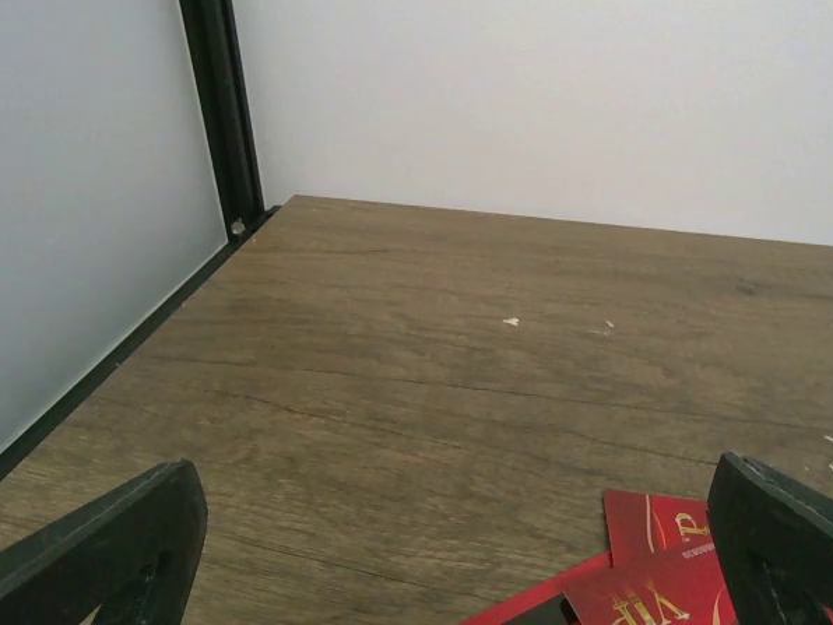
So is the red card @ column 545, row 590 left of the fingers, or right of them?
=> right
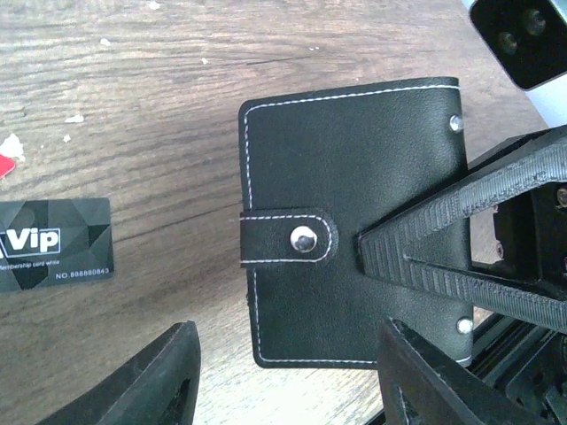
So is the dark card @ column 56, row 243 left of the fingers, or right of them?
=> left
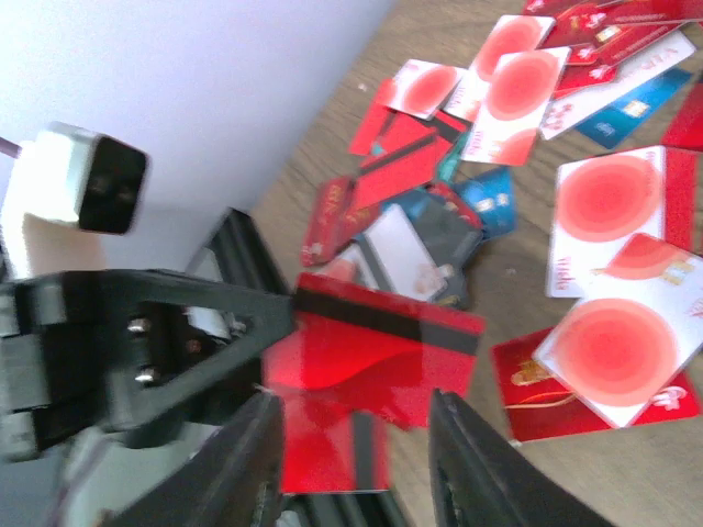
So is the red credit card @ column 618, row 43 left of the fingers, or right of them?
=> right
